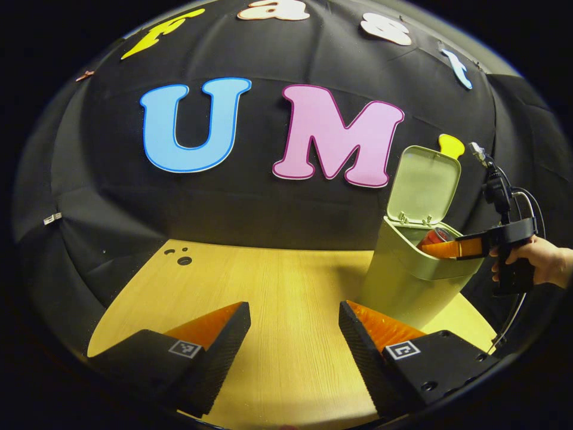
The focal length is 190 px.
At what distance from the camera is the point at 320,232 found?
632 mm

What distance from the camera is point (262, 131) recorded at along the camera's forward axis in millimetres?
448

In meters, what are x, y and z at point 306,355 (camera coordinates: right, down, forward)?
(0.038, 0.323, 0.287)

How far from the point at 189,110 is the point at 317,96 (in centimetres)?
33.7

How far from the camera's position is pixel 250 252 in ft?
2.170

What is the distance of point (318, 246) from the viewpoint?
0.658m

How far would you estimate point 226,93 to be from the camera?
37.5 centimetres

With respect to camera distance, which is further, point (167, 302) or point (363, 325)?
point (167, 302)

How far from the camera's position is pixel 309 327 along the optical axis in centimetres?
36.6

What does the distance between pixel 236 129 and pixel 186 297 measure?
1.687 feet

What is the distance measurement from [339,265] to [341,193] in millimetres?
277

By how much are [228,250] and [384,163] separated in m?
0.615

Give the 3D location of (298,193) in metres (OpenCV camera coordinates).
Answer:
(0.035, -0.072, 0.554)

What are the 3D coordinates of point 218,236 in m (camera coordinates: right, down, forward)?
(-0.237, 0.084, 0.629)

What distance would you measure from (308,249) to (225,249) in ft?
0.984

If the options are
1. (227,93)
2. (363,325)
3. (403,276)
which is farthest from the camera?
(227,93)

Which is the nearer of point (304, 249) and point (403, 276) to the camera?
point (403, 276)

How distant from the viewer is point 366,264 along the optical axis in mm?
623

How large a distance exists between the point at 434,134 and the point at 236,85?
0.627 metres

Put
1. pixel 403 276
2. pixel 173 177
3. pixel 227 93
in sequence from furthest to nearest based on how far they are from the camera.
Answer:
1. pixel 173 177
2. pixel 227 93
3. pixel 403 276

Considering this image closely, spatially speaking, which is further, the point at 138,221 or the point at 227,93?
the point at 138,221

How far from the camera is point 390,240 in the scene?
1.085ft

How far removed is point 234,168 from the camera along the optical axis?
1.634ft
